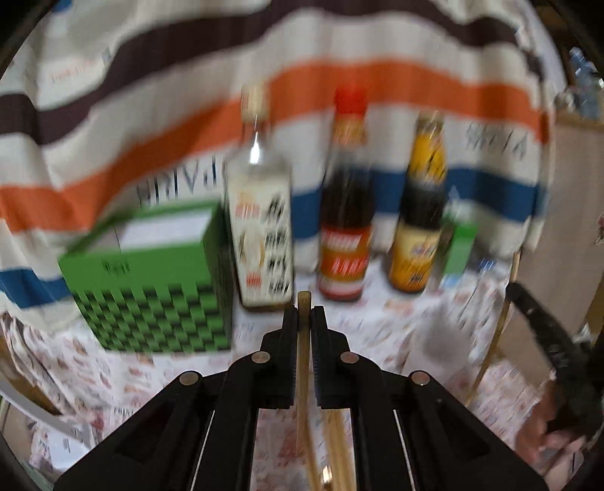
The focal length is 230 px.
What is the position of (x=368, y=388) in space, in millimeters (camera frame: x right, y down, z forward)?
(21, 42, 61)

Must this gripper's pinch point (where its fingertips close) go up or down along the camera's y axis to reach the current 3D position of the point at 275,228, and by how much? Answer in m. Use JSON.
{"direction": "up", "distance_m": 0.058}

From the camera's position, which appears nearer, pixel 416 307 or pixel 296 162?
pixel 296 162

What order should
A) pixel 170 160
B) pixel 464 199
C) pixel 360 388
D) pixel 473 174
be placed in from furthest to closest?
pixel 464 199, pixel 473 174, pixel 170 160, pixel 360 388

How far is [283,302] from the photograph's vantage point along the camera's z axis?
0.901 feet

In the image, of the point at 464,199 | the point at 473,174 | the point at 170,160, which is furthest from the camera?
the point at 464,199

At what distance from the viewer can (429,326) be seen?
312mm

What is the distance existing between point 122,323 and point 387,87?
39.1 centimetres

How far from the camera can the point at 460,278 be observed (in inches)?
11.97

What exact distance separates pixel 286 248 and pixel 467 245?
0.263m

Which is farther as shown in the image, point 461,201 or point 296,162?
point 461,201

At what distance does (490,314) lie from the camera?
376 mm

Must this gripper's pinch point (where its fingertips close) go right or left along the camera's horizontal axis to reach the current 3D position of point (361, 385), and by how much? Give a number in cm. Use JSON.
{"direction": "right", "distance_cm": 1.9}

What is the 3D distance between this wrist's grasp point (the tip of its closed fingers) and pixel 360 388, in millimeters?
72

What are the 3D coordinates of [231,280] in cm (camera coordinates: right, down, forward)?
(-8.3, 3.4, 27.1)

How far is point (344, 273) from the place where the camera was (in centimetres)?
27.1

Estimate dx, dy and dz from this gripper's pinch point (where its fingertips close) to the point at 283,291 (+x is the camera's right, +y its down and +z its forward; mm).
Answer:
(-20, 10, 135)

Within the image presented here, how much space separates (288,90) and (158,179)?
20.3cm

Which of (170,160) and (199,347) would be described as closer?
(199,347)

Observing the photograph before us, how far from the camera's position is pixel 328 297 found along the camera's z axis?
0.970 ft

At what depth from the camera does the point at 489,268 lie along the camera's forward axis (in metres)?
0.334

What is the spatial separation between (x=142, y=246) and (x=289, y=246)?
0.145m

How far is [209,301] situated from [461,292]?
0.367 metres

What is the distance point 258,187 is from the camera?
0.679ft

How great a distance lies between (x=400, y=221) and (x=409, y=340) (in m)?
0.189

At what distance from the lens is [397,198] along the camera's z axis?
27.1 centimetres

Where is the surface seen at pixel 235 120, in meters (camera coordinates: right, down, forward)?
(-0.082, -0.165, 0.249)
